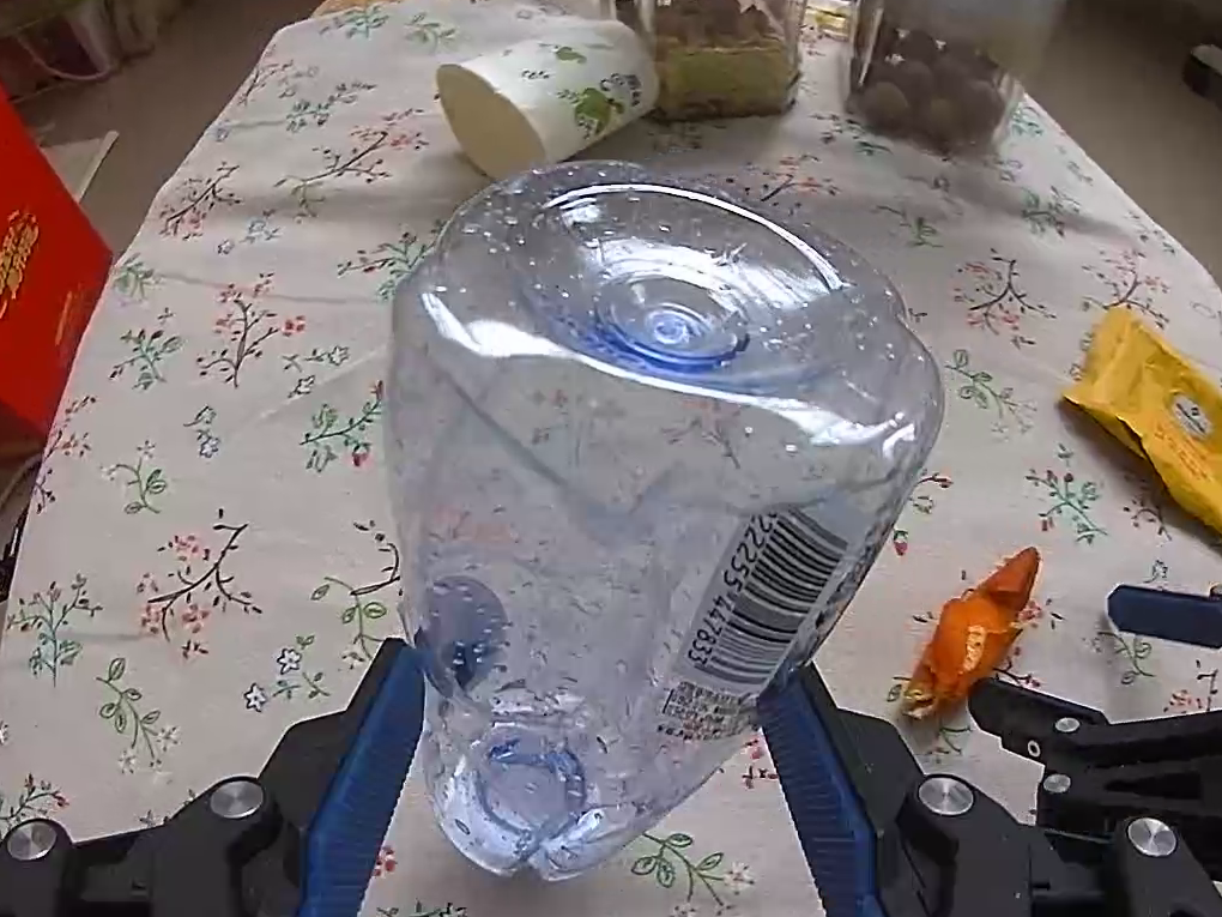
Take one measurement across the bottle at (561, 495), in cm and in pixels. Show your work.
Actual span ~ 6.5 cm
Opposite edges: (389, 390), (815, 649)
Apparent span = sqrt((815 - 389)**2 + (649 - 390)**2) = 499 px
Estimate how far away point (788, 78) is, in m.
0.326
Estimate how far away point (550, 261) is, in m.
0.090
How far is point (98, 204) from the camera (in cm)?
71.3
